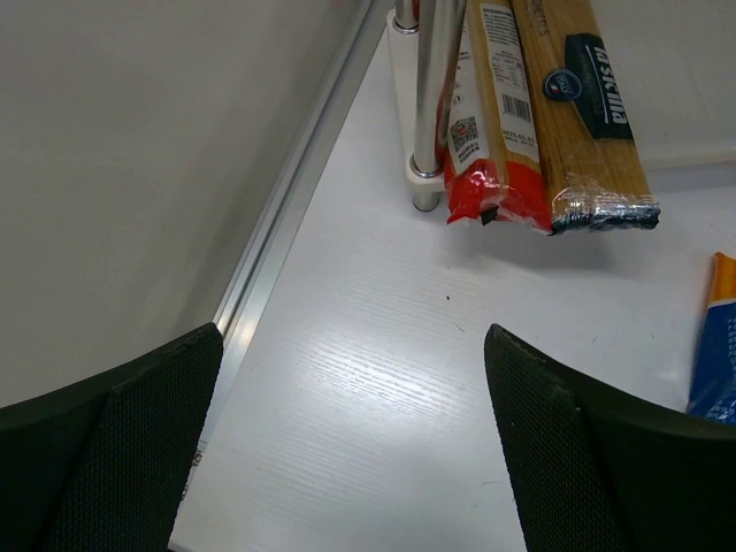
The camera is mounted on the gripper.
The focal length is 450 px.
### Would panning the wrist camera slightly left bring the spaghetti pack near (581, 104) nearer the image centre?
No

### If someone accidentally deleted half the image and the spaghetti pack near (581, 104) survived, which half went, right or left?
Left

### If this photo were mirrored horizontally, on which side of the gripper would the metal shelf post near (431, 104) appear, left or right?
Left

